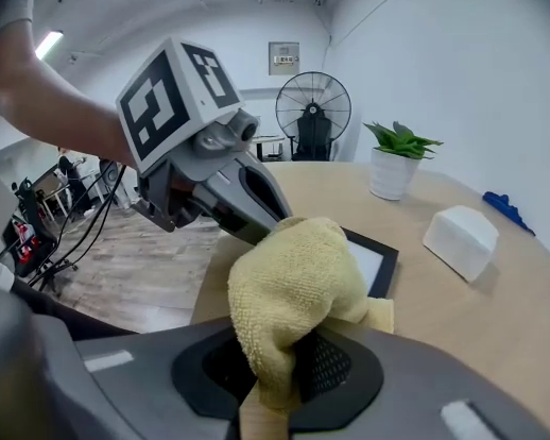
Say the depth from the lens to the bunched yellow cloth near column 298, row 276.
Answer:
~69 mm
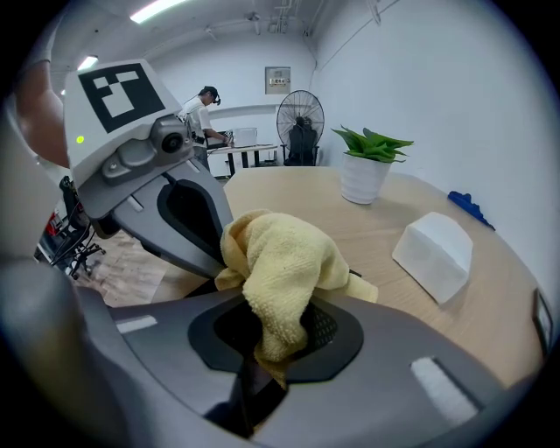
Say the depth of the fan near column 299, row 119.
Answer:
~1782 mm
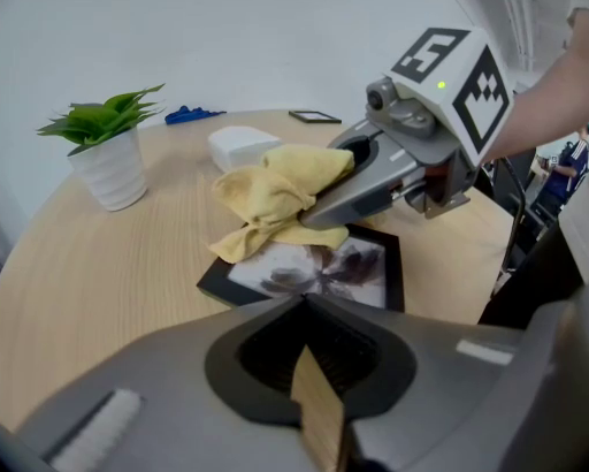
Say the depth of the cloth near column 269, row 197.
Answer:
~112 mm
